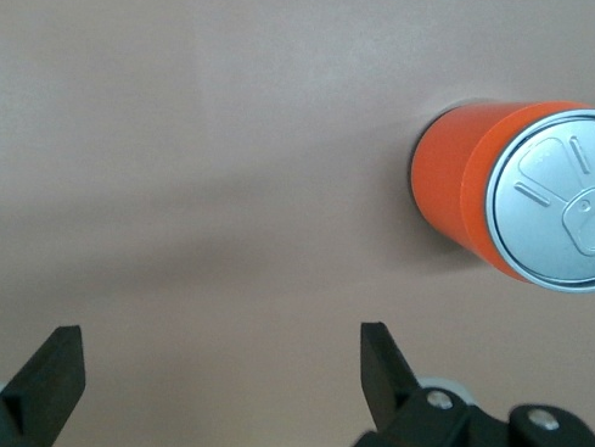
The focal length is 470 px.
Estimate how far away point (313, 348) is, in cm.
65.9
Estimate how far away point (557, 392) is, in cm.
65.3
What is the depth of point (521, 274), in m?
0.432
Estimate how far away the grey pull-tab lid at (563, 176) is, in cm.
43.3
